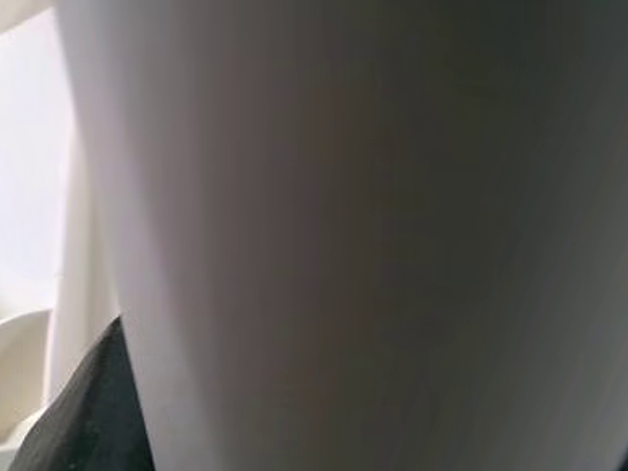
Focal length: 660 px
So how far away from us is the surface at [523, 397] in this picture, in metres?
0.058
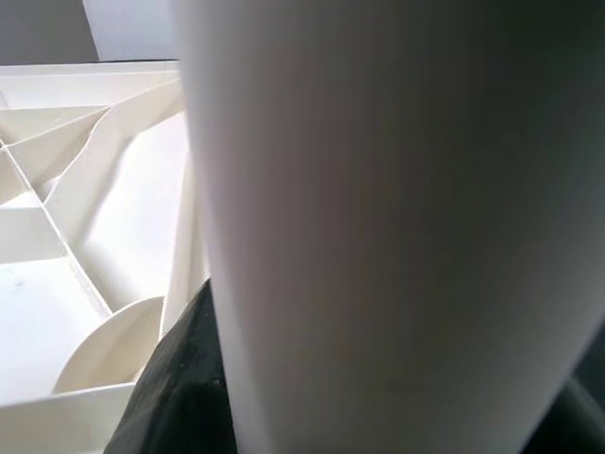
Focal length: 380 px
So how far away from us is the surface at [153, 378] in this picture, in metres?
0.063
